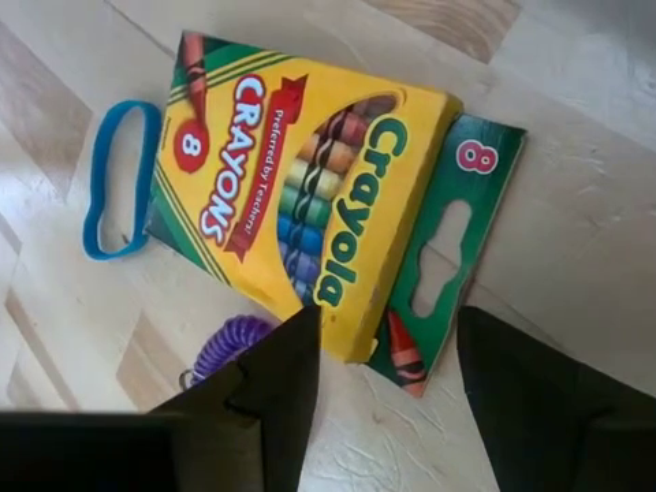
Which has the lower depth value, point (79, 294) or point (451, 336)? Answer: Going with point (451, 336).
Next, the distance between point (79, 294) and point (451, 336). Answer: Straight line: 0.179 m.
Is the gap between the camera and point (315, 26) smaller than 0.07 m? Yes or no? Answer: No.
Camera-to-point (506, 356) range? Answer: Maybe 0.077 m.
How much further from the camera does point (99, 26) appear to be than point (548, 468)? Answer: The gap is 0.127 m.
What's the 3D distance point (548, 468) to point (315, 26)? Answer: approx 0.123 m
